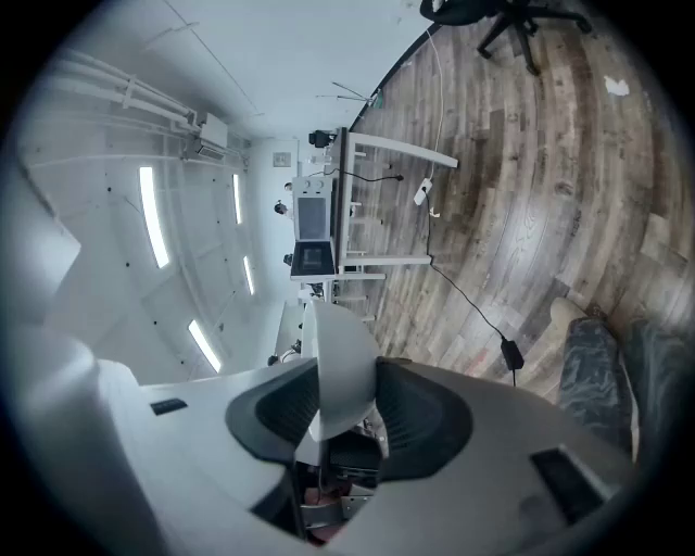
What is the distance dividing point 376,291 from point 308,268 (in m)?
1.669

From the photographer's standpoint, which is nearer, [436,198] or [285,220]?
[436,198]

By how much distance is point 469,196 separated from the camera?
2.623 ft

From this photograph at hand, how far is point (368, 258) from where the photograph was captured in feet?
3.546

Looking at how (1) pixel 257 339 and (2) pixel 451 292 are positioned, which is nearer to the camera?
(2) pixel 451 292

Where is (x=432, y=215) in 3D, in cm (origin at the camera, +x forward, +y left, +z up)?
(115.5, -65.1, 46.1)

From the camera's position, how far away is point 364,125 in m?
2.512

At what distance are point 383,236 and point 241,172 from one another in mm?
4670

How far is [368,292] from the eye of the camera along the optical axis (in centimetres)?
273.4

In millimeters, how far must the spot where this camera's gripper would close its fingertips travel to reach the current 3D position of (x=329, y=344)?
19

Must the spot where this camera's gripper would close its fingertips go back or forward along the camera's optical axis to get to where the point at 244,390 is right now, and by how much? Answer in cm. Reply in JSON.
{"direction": "back", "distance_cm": 5.7}

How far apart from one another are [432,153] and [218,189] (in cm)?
480.2

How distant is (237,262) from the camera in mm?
4367

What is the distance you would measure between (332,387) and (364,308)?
2.975 meters

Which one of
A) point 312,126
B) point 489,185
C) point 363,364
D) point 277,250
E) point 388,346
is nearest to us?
point 363,364

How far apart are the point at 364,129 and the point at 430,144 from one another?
2.344 meters

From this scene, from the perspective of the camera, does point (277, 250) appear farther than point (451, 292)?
Yes

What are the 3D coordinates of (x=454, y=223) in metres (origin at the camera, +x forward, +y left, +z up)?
(0.951, -0.698, 0.342)

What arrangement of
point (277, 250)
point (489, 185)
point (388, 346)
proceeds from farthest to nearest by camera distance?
1. point (277, 250)
2. point (388, 346)
3. point (489, 185)

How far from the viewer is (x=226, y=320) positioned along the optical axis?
12.098 feet

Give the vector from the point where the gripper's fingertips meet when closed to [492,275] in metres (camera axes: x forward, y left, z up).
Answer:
(0.597, -0.764, 0.050)

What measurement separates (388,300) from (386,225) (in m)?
0.953

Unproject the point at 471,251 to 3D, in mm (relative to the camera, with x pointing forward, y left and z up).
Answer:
(835, -728, 138)

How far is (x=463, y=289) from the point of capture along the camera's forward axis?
0.907m

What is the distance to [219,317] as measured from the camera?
11.306 ft

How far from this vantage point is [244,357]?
3816 mm

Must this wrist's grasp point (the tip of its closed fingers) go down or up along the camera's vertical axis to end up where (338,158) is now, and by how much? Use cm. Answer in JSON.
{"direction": "up", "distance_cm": 66.0}
